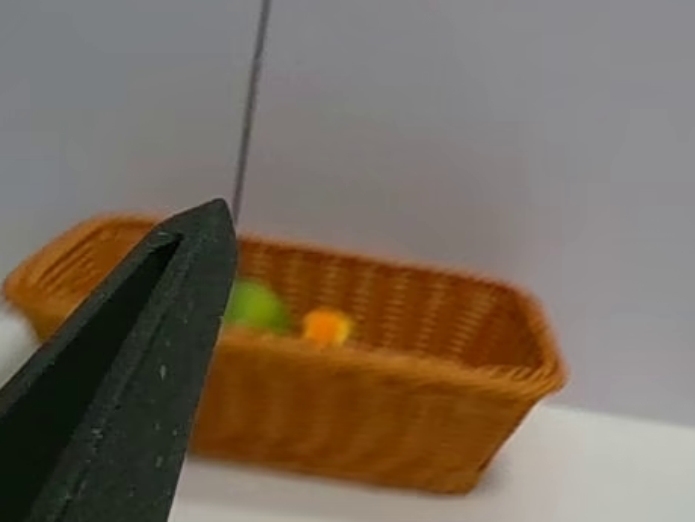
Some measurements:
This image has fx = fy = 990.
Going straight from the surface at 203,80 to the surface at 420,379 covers 27.7 centimetres.
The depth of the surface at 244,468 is 56.1 centimetres.
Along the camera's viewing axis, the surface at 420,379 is 49.7 centimetres out.
